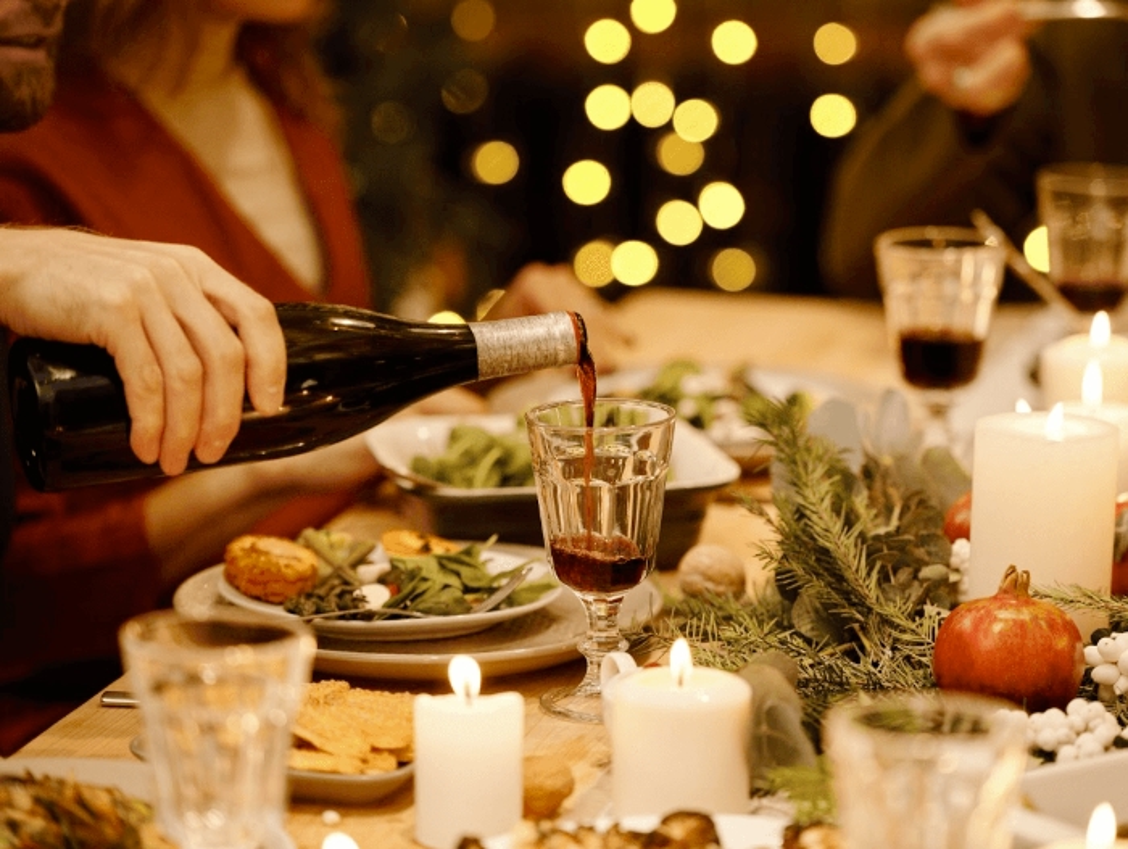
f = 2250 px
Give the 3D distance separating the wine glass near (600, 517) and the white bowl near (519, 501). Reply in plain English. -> The distance is about 24.7cm.
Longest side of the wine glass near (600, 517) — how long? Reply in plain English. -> around 16.5cm
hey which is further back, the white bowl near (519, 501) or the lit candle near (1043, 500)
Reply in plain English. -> The white bowl is the farther one.
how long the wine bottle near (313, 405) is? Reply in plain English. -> Somewhere around 30.7cm.
